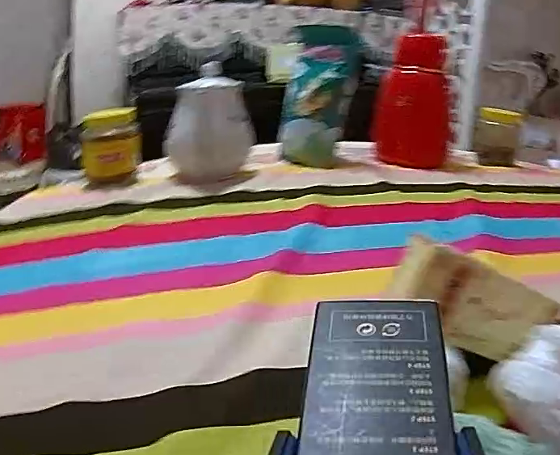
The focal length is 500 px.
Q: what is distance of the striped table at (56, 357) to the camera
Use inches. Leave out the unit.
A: 12.3
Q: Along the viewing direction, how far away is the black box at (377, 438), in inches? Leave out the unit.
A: 4.1
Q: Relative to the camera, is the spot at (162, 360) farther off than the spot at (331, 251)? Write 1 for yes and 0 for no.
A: 0
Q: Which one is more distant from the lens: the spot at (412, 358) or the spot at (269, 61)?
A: spot at (269, 61)
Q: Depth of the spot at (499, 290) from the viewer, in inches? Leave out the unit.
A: 10.6
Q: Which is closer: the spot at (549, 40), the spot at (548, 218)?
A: spot at (548, 218)
